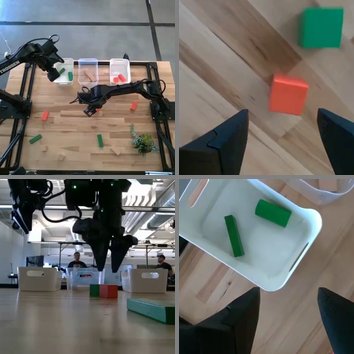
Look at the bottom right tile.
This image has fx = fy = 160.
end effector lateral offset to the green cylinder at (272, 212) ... 1.9 cm left
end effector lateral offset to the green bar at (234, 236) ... 8.8 cm left
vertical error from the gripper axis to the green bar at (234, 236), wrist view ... 1.2 cm up
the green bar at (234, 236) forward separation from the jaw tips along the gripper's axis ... 18.8 cm
